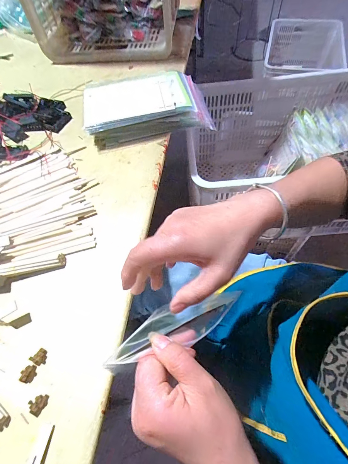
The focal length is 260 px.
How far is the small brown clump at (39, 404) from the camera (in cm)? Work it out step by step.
Opposite edges: (46, 394), (31, 414)
Actual size ≈ 2.9 cm
Size in pixels = √((46 - 31)² + (414 - 394)²) = 25 px
Distance = focal length · actual size / size in pixels = 260 · 2.9 / 25 = 30.2 cm
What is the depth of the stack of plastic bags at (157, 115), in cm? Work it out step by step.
Opposite edges: (83, 122), (204, 100)
Actual size ≈ 26.7 cm
Size in pixels = √((204 - 83)² + (122 - 100)²) = 123 px
Distance = focal length · actual size / size in pixels = 260 · 26.7 / 123 = 56.4 cm
